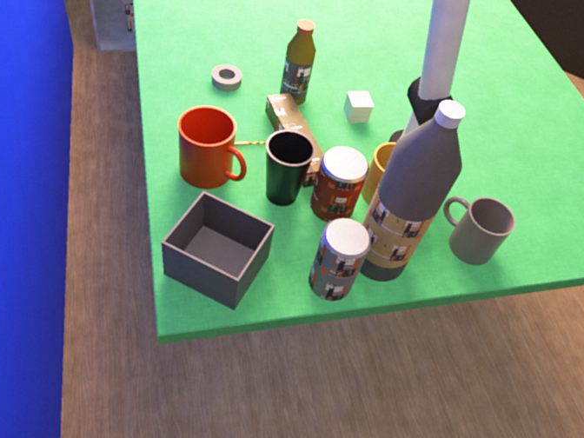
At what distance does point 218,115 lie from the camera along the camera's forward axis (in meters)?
0.861

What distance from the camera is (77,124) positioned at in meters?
2.070

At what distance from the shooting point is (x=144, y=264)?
5.744 ft

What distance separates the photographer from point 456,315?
180.3cm

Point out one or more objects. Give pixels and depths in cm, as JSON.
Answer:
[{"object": "can", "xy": [338, 183], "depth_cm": 79.6}, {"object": "cube", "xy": [358, 107], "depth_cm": 100.1}, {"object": "mug", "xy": [472, 235], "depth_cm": 82.3}]

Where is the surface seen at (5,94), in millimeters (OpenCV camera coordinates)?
(-600, -262, 1154)

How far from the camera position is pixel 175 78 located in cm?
103.1

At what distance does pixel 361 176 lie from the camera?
2.617ft

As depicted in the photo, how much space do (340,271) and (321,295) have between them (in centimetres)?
7.3

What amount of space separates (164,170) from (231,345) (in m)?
0.868

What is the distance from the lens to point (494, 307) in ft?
6.058

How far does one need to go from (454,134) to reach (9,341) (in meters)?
0.894

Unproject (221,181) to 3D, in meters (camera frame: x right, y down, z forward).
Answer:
(-0.115, -0.061, 0.879)

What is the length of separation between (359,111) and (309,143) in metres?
0.226

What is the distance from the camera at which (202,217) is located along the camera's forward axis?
0.811 meters

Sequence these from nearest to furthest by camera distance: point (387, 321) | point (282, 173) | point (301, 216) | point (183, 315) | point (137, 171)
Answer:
point (183, 315)
point (282, 173)
point (301, 216)
point (387, 321)
point (137, 171)

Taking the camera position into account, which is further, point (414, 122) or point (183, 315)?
point (414, 122)
